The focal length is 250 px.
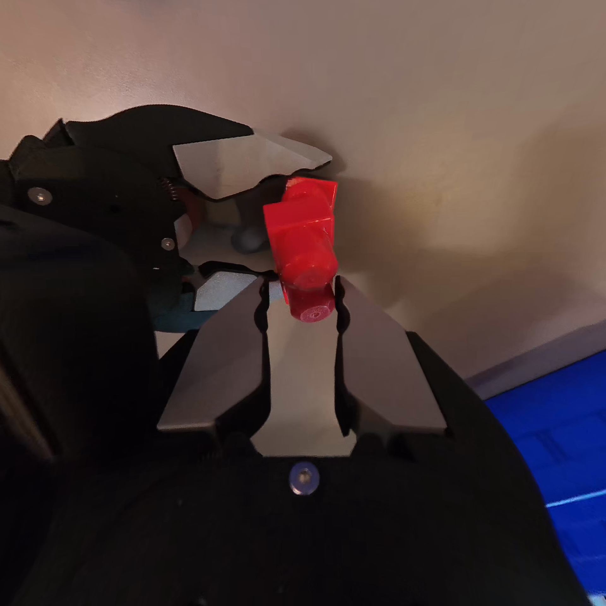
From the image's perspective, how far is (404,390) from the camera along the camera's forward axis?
0.072m

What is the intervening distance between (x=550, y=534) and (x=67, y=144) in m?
0.176

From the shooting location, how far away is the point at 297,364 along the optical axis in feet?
0.898

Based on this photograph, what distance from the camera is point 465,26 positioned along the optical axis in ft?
0.469

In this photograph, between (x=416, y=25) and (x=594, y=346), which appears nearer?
(x=416, y=25)

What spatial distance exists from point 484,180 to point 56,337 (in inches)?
9.28

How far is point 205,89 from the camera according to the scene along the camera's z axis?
16.4cm

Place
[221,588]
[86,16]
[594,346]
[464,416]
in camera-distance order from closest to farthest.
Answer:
[221,588] → [464,416] → [86,16] → [594,346]

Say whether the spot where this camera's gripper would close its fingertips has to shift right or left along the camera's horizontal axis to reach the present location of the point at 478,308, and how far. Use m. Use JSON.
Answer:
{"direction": "right", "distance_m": 0.158}

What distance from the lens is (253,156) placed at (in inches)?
5.08

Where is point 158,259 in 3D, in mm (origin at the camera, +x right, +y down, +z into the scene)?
(-67, -20, 118)

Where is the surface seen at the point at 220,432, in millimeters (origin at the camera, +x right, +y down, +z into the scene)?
(-21, 32, 63)

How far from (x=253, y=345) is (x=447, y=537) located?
0.213 ft

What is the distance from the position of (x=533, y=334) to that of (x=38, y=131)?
0.434 metres

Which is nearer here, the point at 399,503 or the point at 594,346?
the point at 399,503

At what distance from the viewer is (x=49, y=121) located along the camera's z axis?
0.178 m

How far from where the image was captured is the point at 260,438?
34.2 centimetres

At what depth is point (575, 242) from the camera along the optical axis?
7.68 inches

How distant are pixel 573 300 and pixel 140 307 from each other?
31.4 centimetres

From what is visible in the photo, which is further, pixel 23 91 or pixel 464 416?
pixel 23 91

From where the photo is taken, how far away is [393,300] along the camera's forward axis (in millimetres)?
230

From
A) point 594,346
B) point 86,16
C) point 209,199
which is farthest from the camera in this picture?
point 594,346

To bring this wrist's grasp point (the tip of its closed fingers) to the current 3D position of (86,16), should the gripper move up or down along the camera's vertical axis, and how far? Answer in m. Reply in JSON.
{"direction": "up", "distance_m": 0.155}

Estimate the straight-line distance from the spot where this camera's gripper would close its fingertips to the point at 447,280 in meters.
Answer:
0.139

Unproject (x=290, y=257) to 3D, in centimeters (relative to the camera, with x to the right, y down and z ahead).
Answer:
(-0.5, -1.9, 10.5)

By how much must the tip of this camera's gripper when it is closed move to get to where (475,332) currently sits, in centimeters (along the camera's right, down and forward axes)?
(16.3, 4.3, 8.8)

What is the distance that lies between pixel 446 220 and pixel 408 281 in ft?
0.179
